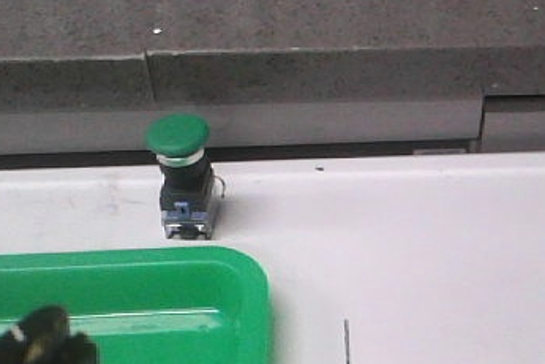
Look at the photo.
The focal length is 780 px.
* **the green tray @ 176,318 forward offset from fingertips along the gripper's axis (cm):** 28.6
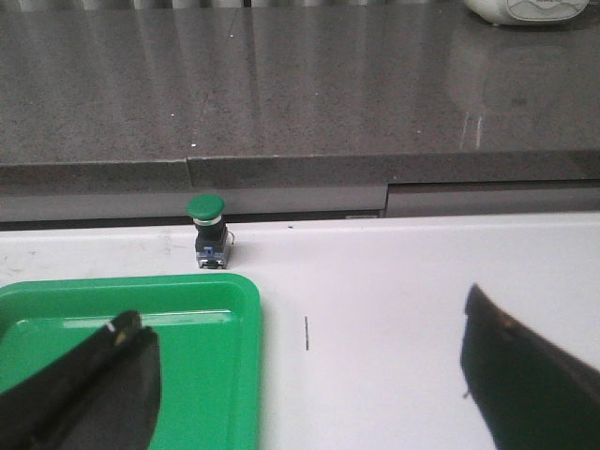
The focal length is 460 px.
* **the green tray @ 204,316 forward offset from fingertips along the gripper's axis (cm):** 28.6
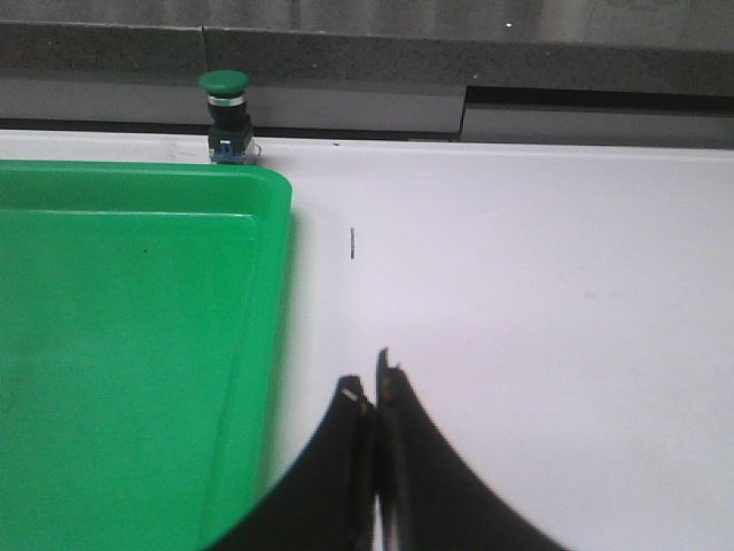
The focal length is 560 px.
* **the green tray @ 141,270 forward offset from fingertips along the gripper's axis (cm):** 23.2
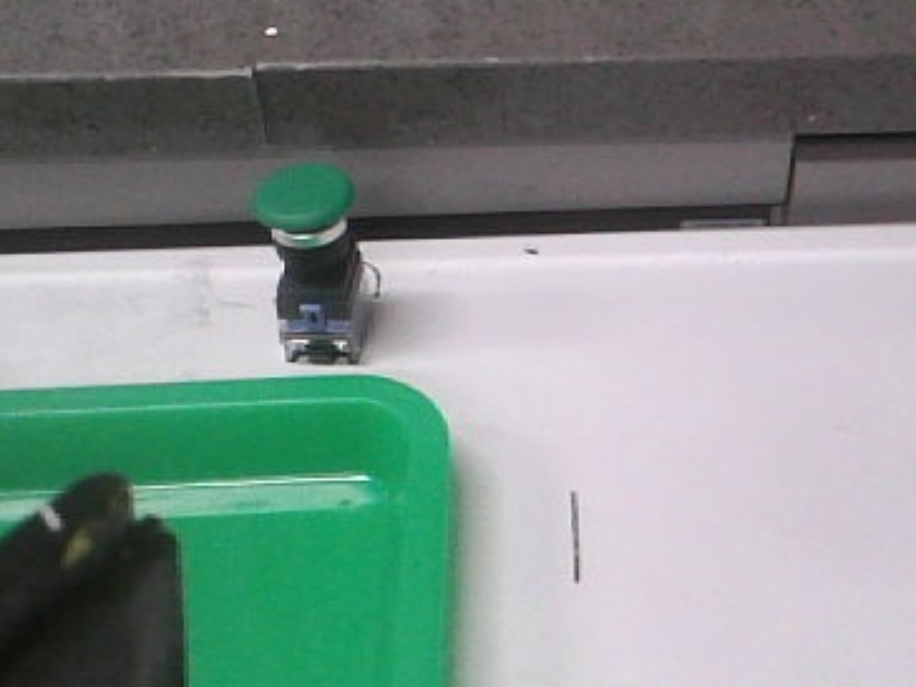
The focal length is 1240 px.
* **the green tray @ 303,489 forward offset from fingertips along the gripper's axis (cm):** 28.6
